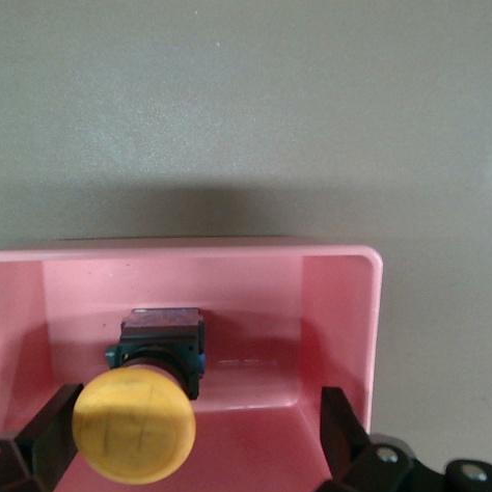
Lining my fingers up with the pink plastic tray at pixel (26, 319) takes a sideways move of 0.08m left.
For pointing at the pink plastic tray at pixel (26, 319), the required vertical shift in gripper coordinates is up.
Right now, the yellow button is 0.05m from the gripper tips.
